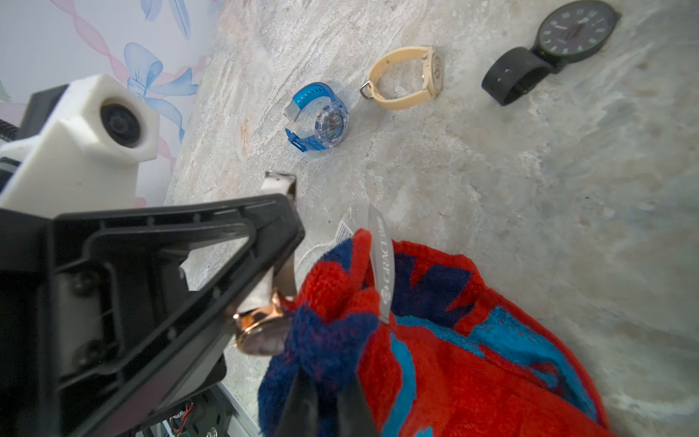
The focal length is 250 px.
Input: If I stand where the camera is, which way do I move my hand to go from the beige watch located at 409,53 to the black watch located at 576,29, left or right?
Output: Right.
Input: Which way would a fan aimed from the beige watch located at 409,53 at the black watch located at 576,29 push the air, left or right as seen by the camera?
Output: Right.
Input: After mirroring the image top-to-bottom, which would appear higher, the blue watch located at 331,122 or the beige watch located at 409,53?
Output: The blue watch.
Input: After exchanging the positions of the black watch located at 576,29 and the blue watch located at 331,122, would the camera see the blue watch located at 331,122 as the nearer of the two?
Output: Yes.
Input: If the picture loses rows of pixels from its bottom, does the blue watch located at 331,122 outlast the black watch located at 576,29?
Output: No.
